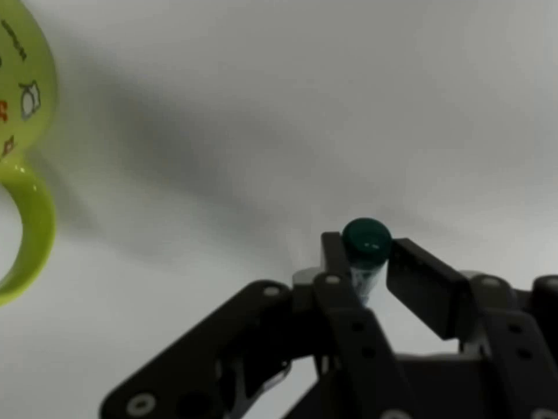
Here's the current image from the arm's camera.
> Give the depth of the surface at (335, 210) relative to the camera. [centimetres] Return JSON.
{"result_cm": 22}
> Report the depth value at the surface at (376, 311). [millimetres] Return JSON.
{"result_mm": 257}
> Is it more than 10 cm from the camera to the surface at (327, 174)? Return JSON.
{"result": true}
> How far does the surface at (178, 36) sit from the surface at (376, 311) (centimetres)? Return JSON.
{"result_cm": 19}
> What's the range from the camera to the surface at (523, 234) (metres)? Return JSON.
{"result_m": 0.22}
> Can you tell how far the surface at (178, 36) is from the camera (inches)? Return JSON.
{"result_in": 7}
